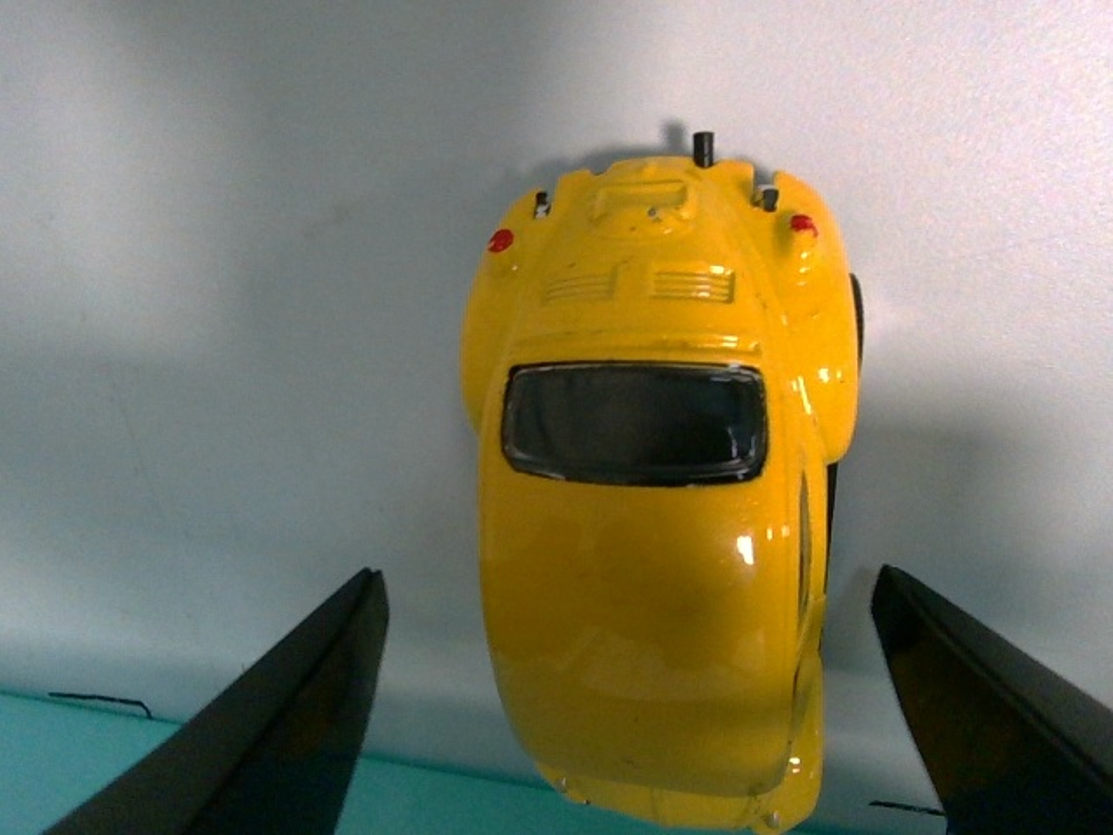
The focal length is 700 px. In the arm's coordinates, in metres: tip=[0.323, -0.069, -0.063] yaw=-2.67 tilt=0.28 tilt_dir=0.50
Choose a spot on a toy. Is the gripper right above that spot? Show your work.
Toy: at (653, 524)
Where the gripper would land: (616, 573)
Gap right in the picture ≈ 0.006 m
Gap up in the picture ≈ 0.028 m
Picture right, in the arm's axes = (cos(yaw), sin(yaw)) = (cos(-2.67), sin(-2.67)) = (-0.891, -0.454)
Picture up, in the arm's axes = (-sin(yaw), cos(yaw)) = (0.454, -0.891)
Move = gap right × picture right + gap up × picture up = 0.006 × (-0.891, -0.454) + 0.028 × (0.454, -0.891) = (0.007, -0.028) m
Target = tip + move = (0.323, -0.069) + (0.007, -0.028) = (0.330, -0.097) m
Distance to move = √(0.007² + (-0.028)²) = 0.029 m
Lined up (within 0.02 m)? 0.029 ≥ 0.02, so no
